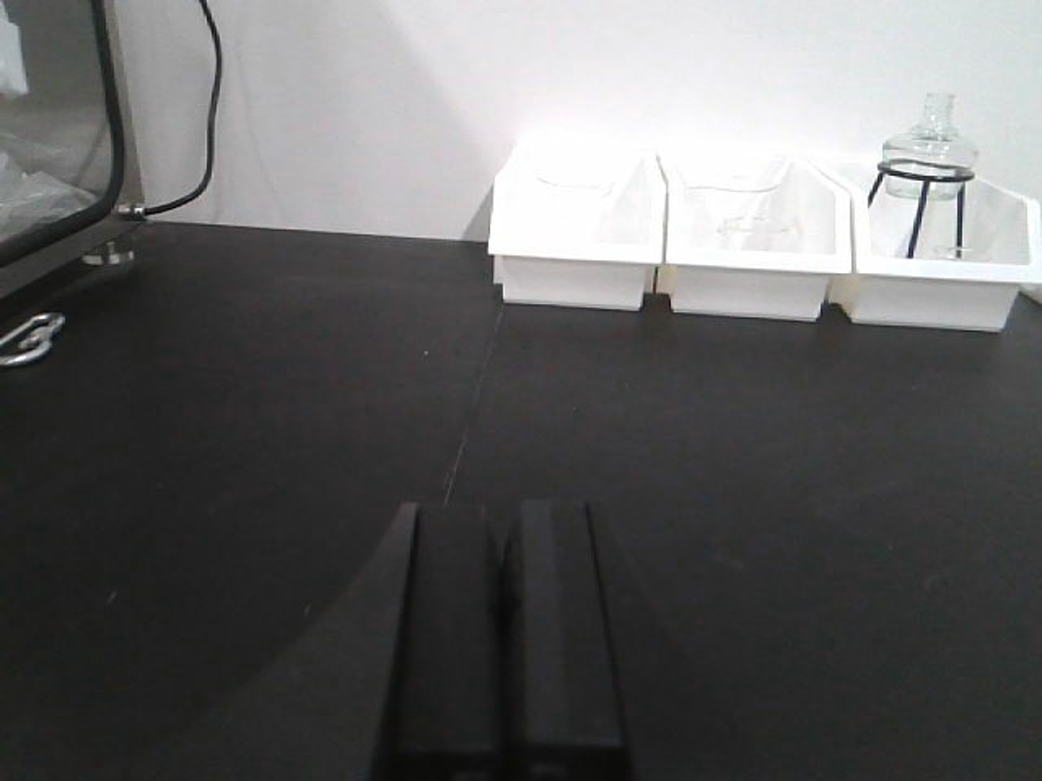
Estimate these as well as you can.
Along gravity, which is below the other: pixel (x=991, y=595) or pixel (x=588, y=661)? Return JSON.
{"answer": "pixel (x=991, y=595)"}
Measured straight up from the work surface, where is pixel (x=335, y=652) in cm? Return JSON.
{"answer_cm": 19.8}
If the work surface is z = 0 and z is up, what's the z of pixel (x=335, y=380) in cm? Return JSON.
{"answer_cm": 0.0}
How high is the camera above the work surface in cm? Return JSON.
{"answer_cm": 25.8}
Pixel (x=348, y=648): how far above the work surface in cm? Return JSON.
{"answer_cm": 19.8}
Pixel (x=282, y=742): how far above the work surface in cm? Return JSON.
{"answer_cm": 20.2}
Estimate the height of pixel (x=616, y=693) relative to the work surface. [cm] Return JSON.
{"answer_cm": 19.8}
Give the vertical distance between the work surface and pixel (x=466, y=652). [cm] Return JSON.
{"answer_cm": 19.5}
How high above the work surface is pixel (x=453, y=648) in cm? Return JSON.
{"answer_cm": 19.5}
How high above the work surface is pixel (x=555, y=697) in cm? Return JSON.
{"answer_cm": 19.7}
